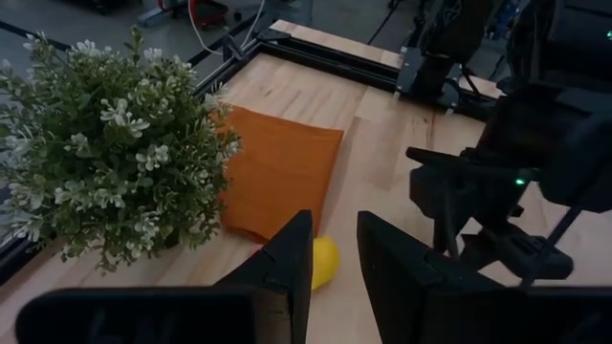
**In this picture, how far from the camera is pixel (424, 185)?
(a) 56.9 cm
(b) 29.9 cm
(c) 15.7 cm
(d) 108.6 cm**
b

**What is the distance between the camera and pixel (568, 297)?
(a) 3.5 cm
(b) 2.4 cm
(c) 5.0 cm**
a

**Depth reading at pixel (561, 199)?
(a) 10.3 cm
(b) 46.4 cm
(c) 21.8 cm**
c

**Depth check: which is nearer the camera, pixel (545, 205) or pixel (212, 196)?
(a) pixel (212, 196)
(b) pixel (545, 205)**
a

